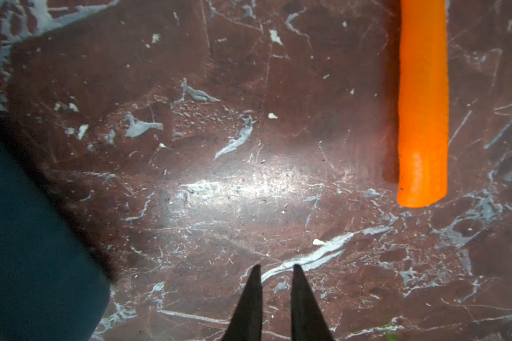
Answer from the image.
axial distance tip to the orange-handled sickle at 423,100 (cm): 4.7
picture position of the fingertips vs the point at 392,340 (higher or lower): higher
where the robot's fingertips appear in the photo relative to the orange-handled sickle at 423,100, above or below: below
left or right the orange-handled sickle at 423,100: right
